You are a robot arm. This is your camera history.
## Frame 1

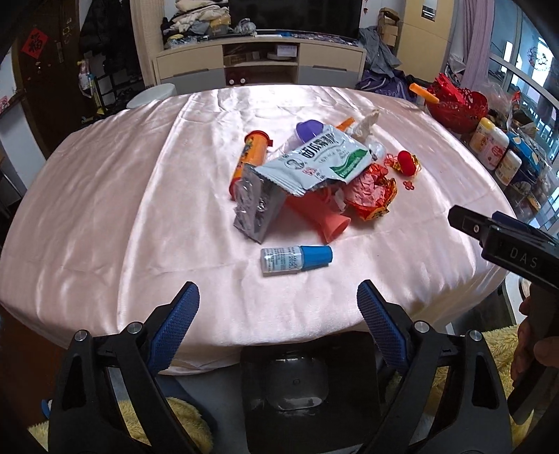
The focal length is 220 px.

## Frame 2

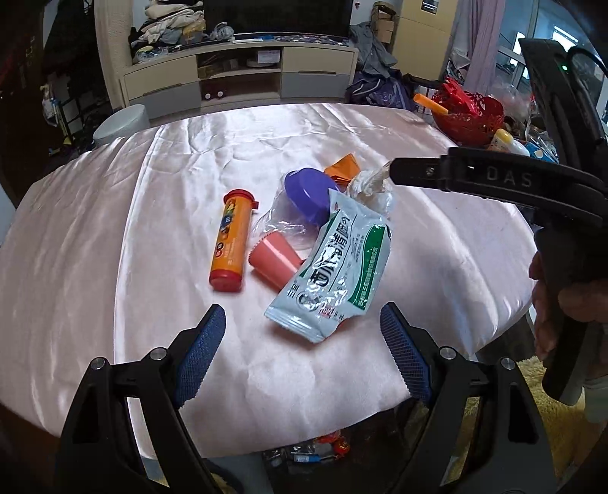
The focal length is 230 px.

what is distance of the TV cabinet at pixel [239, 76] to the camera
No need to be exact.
Approx. 1.19m
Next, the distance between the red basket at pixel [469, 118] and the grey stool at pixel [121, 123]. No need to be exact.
Approx. 1.34m
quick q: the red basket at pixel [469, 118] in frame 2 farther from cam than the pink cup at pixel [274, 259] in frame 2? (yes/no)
Yes
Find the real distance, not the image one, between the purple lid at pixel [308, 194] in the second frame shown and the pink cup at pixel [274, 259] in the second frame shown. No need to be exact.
Approx. 0.07m
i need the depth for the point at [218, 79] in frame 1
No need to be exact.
Approx. 1.20m
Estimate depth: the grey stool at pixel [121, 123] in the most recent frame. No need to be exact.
Approx. 0.75m
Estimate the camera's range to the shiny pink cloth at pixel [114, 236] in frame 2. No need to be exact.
Approx. 0.21m
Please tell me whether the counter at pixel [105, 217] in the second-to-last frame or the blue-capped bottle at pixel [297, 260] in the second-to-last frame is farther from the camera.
The counter
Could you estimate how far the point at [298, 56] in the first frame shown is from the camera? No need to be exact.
Approx. 1.13m
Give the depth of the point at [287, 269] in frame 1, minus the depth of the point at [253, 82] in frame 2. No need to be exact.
-1.10m
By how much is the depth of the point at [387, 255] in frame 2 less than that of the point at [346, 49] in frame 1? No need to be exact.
0.89m
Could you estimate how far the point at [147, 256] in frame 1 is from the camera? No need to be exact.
Approx. 0.17m
